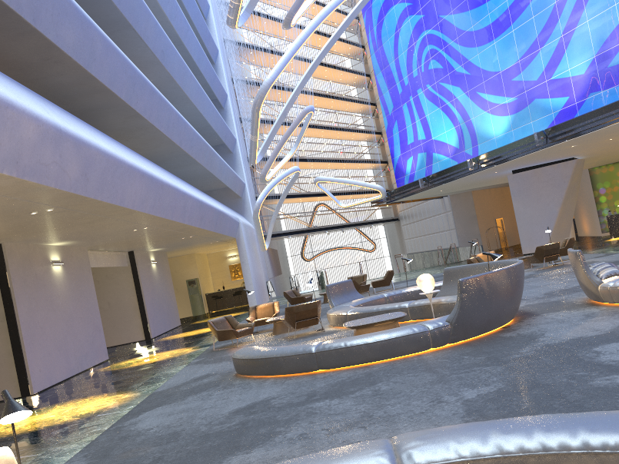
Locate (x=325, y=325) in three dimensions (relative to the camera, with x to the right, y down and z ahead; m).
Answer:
(0.42, 2.42, 17.53)

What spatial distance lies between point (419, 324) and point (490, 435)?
634cm

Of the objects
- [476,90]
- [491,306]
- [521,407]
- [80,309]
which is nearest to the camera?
[521,407]

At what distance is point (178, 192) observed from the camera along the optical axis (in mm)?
17808

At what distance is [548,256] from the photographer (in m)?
21.5

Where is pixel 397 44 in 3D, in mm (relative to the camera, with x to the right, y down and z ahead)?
(4885, -10358, 37836)

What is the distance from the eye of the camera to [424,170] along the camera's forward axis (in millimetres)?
37351

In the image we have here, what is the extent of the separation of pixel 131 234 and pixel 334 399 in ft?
41.9

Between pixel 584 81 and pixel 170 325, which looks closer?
pixel 584 81

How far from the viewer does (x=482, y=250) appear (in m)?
39.1

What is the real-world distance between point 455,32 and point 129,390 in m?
25.1

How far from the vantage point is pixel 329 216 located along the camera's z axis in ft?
166

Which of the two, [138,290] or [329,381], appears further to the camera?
[138,290]

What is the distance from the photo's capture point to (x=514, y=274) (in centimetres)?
1107

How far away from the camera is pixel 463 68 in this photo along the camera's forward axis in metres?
32.0

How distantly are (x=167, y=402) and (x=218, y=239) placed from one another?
19790 mm

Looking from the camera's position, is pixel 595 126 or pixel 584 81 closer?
pixel 595 126

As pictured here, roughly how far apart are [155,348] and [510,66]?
60.4ft

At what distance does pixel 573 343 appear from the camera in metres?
8.60

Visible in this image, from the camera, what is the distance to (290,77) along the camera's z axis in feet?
164

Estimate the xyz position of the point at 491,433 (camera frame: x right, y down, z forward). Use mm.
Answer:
(1132, 1254, 4171)

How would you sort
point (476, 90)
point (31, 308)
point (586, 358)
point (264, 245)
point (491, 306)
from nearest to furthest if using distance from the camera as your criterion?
point (586, 358), point (491, 306), point (31, 308), point (476, 90), point (264, 245)

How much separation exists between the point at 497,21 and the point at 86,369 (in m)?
21.5
